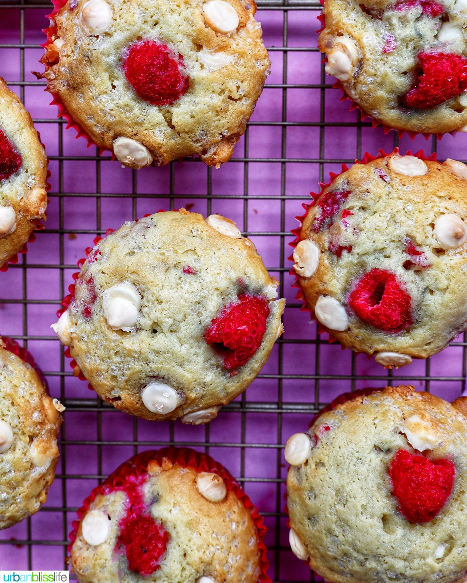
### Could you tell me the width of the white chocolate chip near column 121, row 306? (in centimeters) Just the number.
1.1

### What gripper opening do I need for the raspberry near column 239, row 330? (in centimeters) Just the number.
1.5

